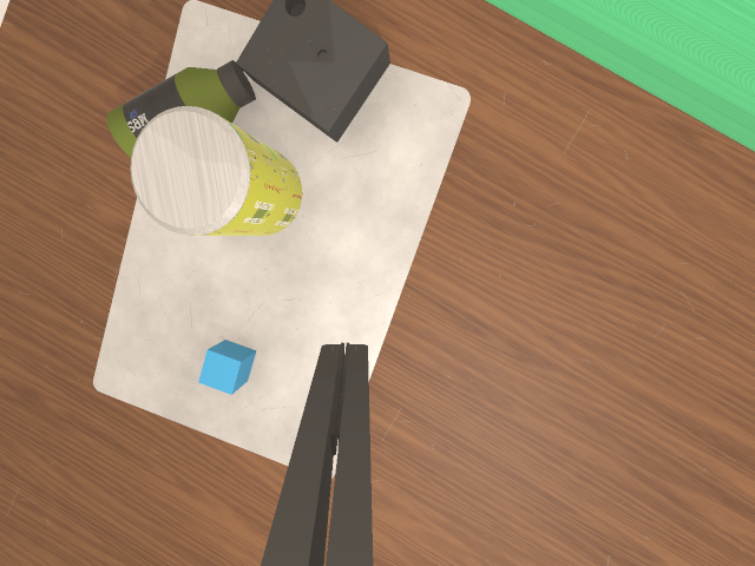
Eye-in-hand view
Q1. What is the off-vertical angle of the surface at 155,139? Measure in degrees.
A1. 90

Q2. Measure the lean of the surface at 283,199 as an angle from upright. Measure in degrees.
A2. 0

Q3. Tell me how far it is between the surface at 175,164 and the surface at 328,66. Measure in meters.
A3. 0.134

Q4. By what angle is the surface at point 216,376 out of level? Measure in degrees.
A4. 0

